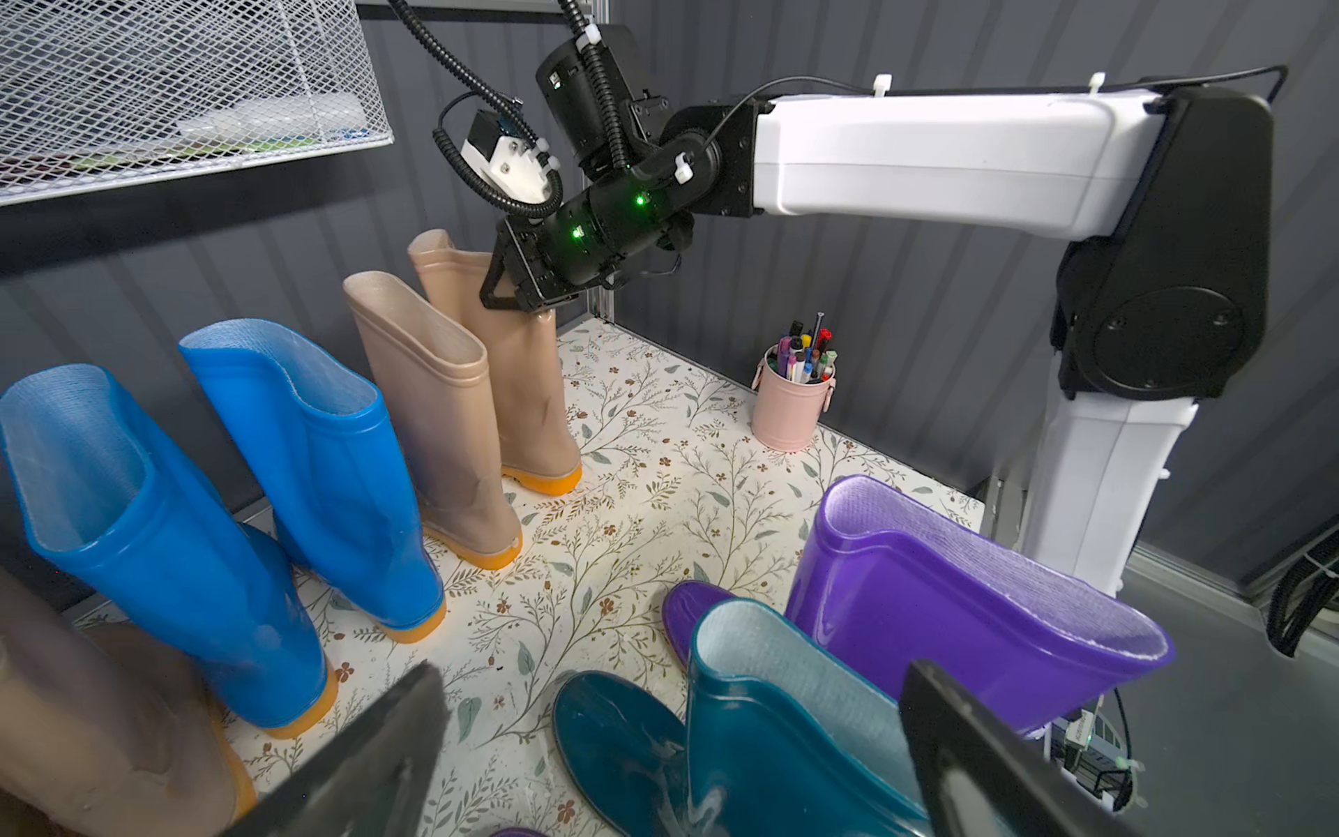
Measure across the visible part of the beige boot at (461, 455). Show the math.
True span: about 28.4 cm
Edges: (401, 281), (500, 568)
Span in the image = sqrt((500 - 401)^2 + (568 - 281)^2) = 304 px
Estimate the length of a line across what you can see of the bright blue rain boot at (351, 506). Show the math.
True span: about 28.9 cm
Edges: (253, 320), (421, 639)
Span in the image = sqrt((421 - 253)^2 + (639 - 320)^2) = 361 px
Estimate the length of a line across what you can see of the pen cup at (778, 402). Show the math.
True span: about 8.7 cm
Edges: (757, 395), (818, 417)
Span in the image = sqrt((818 - 757)^2 + (417 - 395)^2) = 65 px
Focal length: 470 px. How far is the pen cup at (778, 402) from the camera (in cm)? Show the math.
Depth = focal length * true span / span in the image = 470 * 8.7 / 65 = 62.9 cm
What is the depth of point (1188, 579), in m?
0.571
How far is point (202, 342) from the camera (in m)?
0.322
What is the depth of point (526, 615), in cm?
47.8
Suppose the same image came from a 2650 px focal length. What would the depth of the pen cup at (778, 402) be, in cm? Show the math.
Depth = focal length * true span / span in the image = 2650 * 8.7 / 65 = 354.7 cm
